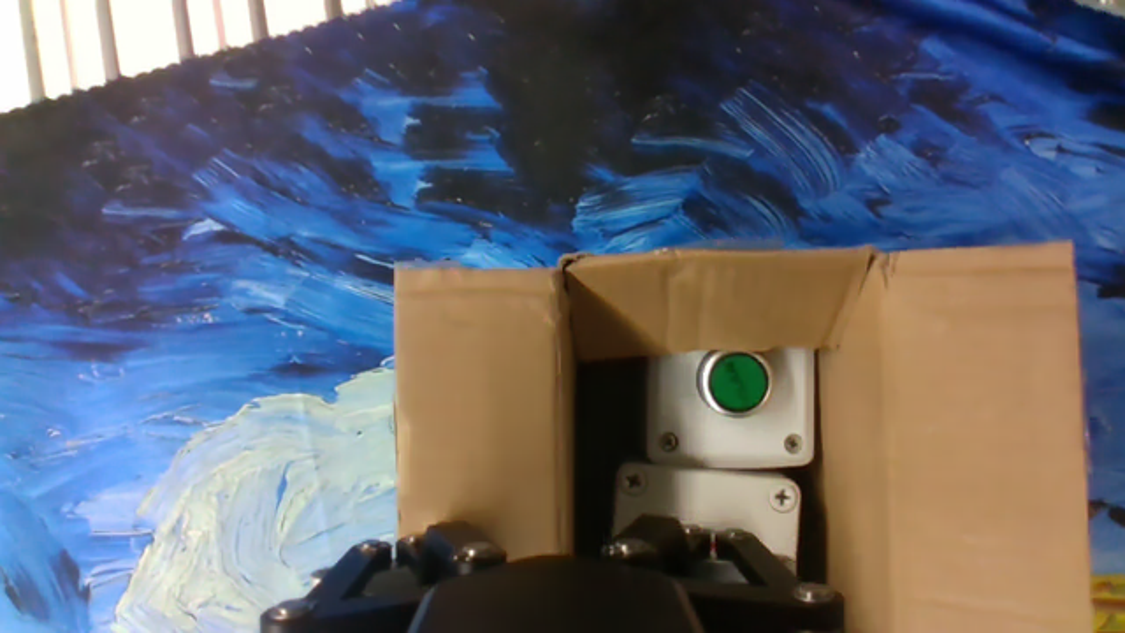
Turn this picture through a full turn: is the green button at x=740, y=377 then on the right or left of it? Format: JSON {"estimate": "right"}
Is the box at x=939, y=327 neither right of the centre nor in the exact middle of the photo? Format: JSON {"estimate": "no"}
Is it false that the green button at x=740, y=377 sits right of the photo's centre? Format: JSON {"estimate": "no"}
